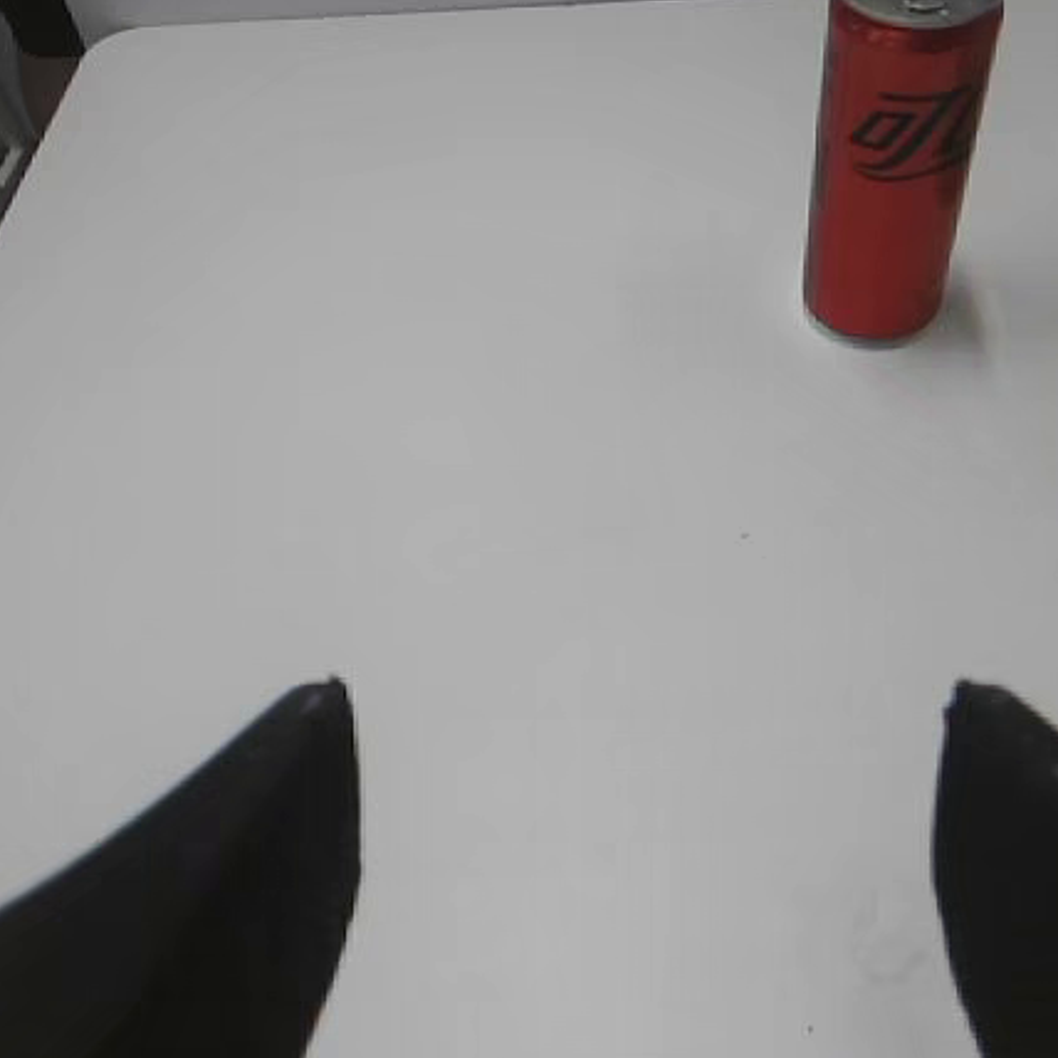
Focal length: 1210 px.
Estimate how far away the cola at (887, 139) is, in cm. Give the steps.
True size ~ 5.4 cm
Edges: (817, 132), (974, 149)
Size in pixels = sqrt((974 - 817)**2 + (149 - 132)**2) = 158 px
Depth = focal length * true size / size in pixels = 1210 * 5.4 / 158 = 41.4 cm
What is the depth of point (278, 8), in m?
0.657
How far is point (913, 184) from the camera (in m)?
0.425
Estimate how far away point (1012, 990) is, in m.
0.100
